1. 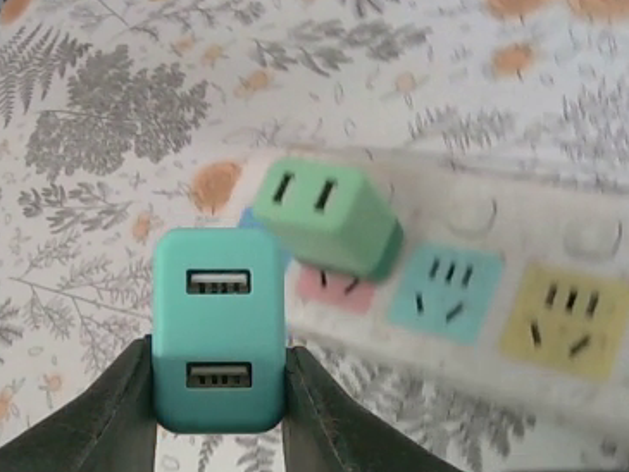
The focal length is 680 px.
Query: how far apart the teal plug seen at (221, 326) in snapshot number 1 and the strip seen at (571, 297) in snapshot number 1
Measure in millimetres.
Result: approximately 147 millimeters
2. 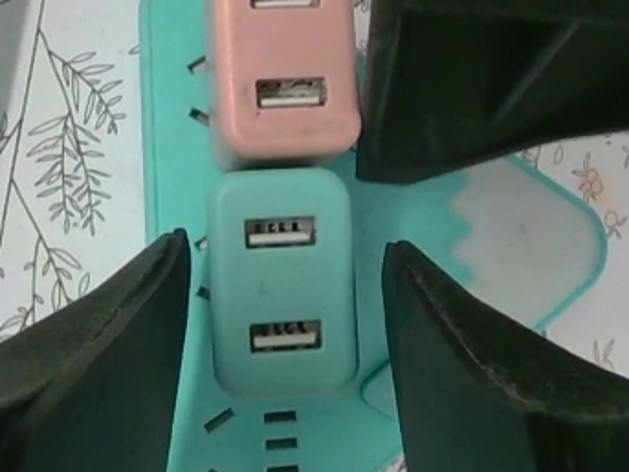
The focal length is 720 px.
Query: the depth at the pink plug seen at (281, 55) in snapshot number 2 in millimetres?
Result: approximately 129 millimeters
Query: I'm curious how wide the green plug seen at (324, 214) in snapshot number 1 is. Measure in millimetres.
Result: approximately 56 millimeters
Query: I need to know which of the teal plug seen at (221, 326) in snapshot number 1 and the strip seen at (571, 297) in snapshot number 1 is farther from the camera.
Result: the strip
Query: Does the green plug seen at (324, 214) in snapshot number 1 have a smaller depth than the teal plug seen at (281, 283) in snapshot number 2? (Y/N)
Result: N
